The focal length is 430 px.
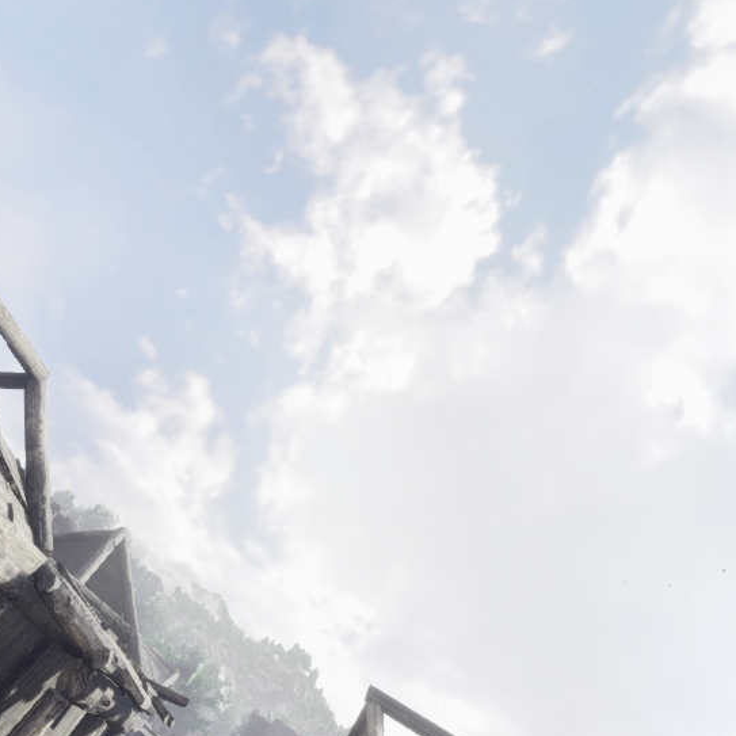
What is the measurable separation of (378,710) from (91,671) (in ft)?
25.4

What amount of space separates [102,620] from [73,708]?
4215mm

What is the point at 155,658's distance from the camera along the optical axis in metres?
28.4

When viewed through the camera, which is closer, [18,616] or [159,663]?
[18,616]

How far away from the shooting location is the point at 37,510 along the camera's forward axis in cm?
891

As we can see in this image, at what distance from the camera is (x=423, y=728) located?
1170 centimetres

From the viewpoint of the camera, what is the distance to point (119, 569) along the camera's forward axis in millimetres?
16647

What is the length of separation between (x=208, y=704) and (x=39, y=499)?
38.4 metres

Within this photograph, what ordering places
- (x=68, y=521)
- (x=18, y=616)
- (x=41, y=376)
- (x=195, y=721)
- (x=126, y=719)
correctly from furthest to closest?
(x=195, y=721), (x=68, y=521), (x=41, y=376), (x=126, y=719), (x=18, y=616)

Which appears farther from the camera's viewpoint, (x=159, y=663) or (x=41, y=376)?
(x=159, y=663)

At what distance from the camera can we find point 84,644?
767 centimetres

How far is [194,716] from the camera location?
35.3 metres

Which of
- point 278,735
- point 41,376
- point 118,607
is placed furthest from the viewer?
point 278,735

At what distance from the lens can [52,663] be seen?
394 inches

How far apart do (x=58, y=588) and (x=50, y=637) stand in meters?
2.37

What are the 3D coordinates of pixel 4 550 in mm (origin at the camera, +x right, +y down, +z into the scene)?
(-6537, 3313, 7501)

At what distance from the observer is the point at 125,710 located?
30.9 feet

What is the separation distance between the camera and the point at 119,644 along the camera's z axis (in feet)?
32.5

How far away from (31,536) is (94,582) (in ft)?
33.2

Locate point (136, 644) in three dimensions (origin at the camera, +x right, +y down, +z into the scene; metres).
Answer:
(-8.32, 9.94, 14.90)

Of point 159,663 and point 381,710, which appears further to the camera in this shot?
point 159,663

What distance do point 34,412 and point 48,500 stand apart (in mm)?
2606

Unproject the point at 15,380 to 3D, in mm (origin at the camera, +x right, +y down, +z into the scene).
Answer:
(-9345, 369, 11253)
